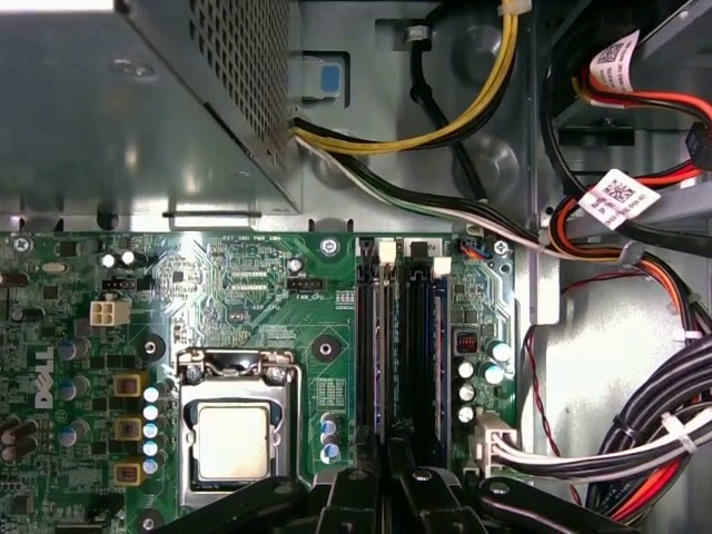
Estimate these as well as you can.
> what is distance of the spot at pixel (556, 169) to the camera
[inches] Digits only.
5.2
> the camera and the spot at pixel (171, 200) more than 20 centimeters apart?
No
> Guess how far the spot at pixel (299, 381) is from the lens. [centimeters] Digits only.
18.5
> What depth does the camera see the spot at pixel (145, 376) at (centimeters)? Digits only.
18.5
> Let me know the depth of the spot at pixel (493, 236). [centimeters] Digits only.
18.3
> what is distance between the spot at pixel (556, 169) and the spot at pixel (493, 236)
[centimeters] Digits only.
5.3
